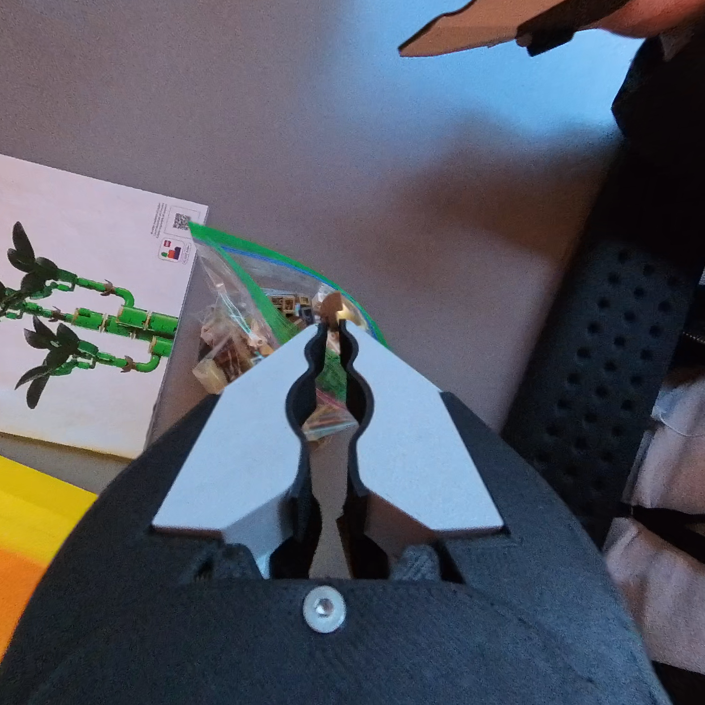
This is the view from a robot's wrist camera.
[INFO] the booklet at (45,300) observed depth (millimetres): 253
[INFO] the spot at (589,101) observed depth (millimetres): 328
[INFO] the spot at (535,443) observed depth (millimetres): 276
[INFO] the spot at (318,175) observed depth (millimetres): 291
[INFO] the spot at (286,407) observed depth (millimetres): 90
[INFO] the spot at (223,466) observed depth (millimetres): 74
